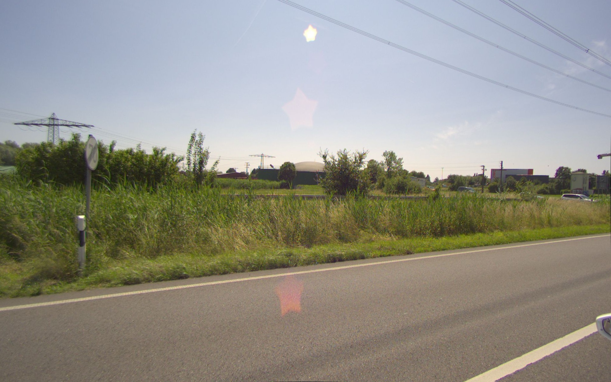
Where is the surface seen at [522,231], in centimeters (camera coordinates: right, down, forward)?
(847, 143, 1237)

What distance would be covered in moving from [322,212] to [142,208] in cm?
512

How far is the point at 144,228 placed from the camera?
770cm

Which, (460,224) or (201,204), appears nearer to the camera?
(201,204)

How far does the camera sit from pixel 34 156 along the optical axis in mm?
12252

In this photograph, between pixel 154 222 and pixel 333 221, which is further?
pixel 333 221

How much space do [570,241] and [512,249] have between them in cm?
368

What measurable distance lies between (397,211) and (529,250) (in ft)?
13.6

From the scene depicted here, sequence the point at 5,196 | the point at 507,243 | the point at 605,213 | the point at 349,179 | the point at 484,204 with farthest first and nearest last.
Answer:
the point at 605,213 → the point at 349,179 → the point at 484,204 → the point at 507,243 → the point at 5,196

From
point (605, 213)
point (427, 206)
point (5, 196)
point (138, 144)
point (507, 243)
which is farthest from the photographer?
point (605, 213)

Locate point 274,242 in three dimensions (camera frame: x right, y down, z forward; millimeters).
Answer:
(-930, 1311, 8796)

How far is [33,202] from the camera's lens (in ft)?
23.7

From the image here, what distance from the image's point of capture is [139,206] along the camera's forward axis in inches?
351

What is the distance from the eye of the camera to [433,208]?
12.5 m

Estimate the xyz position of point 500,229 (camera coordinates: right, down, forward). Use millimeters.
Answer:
(7614, 1362, 12372)

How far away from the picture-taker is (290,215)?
9.74m

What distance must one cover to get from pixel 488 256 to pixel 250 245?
19.7 ft

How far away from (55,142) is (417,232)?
14.7 meters

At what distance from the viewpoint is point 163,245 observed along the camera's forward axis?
24.8ft

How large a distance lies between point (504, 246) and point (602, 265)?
254 centimetres

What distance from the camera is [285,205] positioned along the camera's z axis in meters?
9.01

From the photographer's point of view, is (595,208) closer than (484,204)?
No

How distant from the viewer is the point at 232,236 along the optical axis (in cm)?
863
